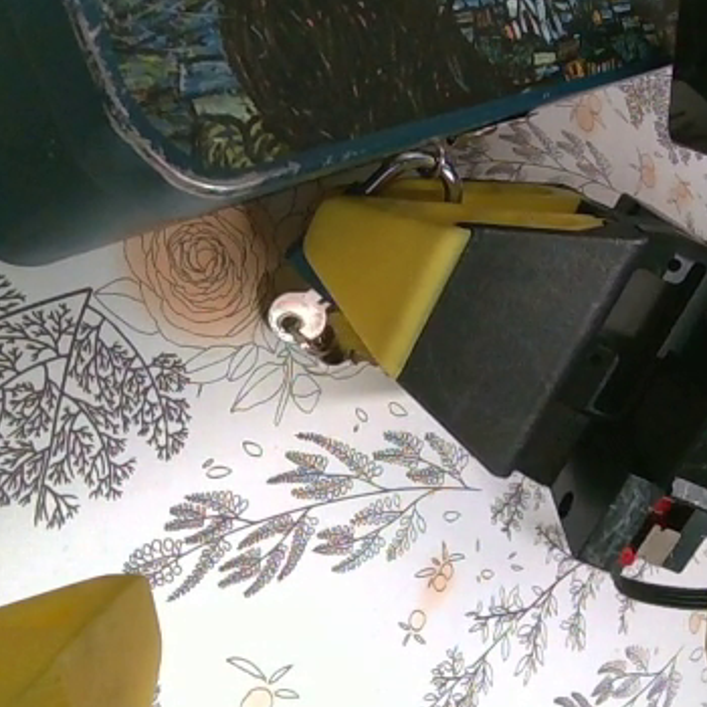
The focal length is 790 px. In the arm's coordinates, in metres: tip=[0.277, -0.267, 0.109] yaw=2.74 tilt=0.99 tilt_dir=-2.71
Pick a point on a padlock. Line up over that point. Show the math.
Padlock: at (299, 318)
Where the gripper would land: (101, 560)
Error right in the image ~ 0.043 m
Error up in the image ~ 0.055 m
Image right, in the arm's axes = (cos(yaw), sin(yaw)) = (cos(2.74), sin(2.74)) = (-0.920, 0.391)
Image up, in the arm's axes = (-sin(yaw), cos(yaw)) = (-0.391, -0.920)
Move = error right * image right + error up * image up = 0.043 * (-0.920, 0.391) + 0.055 * (-0.391, -0.920) = (-0.061, -0.034) m
Target = tip + move = (0.277, -0.267) + (-0.061, -0.034) = (0.216, -0.301) m
Length of the move = sqrt((-0.061)**2 + (-0.034)**2) = 0.070 m
Lined up to begin with (within 0.02 m)? 0.070 >= 0.02, so no
